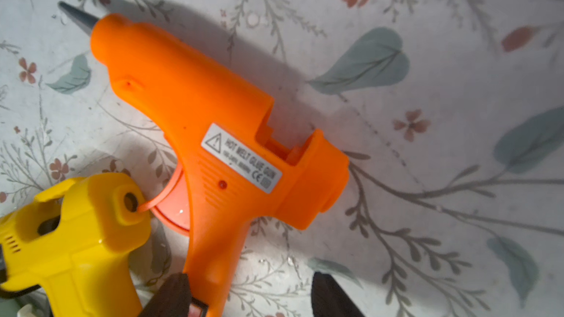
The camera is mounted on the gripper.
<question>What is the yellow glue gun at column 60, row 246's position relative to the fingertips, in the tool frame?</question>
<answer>79 mm left, then 9 mm up, then 11 mm forward</answer>
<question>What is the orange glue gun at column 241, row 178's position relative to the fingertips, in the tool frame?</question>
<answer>3 mm left, then 42 mm up, then 9 mm forward</answer>
